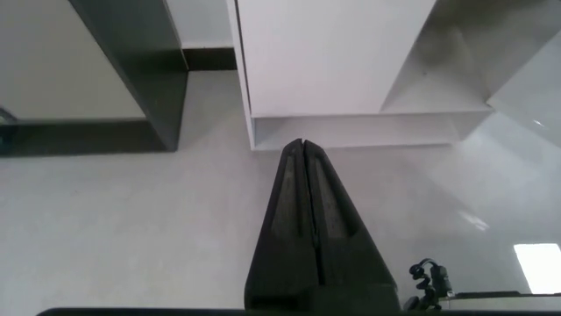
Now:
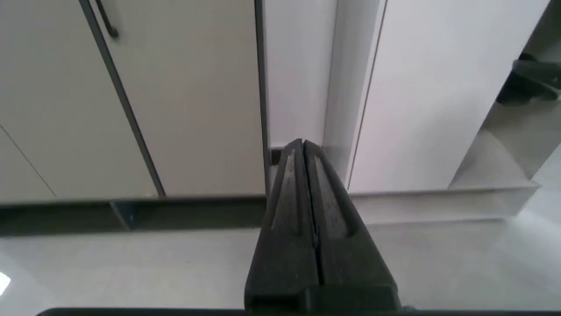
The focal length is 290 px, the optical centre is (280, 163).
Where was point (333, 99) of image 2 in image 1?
out of view
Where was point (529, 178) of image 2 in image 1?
[484, 100]
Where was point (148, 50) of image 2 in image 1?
out of view
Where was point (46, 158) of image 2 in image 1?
out of view
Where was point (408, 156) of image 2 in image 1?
[317, 72]
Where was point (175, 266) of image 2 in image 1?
[58, 197]
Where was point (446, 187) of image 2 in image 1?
[378, 111]
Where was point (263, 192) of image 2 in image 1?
[138, 116]
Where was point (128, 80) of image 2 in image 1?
out of view
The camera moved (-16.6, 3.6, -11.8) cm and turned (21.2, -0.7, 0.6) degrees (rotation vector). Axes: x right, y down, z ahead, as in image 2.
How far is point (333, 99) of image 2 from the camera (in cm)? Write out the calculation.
Match in image 1: out of view, so can't triangulate
Estimated depth ≈ 58.0 cm
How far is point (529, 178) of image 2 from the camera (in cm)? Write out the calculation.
Match in image 1: (484, 100)
Lens distortion: small
Corrected for the turn = (484, 100) rotated by (-21.2, 0.7, -0.6) degrees = (487, 206)
Disparity in x = 487 - 529 = -42 px
Pixels from centre = 487 - 280 = 207 px
Depth = (focal length * move right - pixels from centre * move ahead) / disparity = (290 * (-16.6) - 207 * (-11.8)) / (-42) = (-4814 - (-2442.6)) / (-42) = -2371.4 / (-42) = 56.5 cm
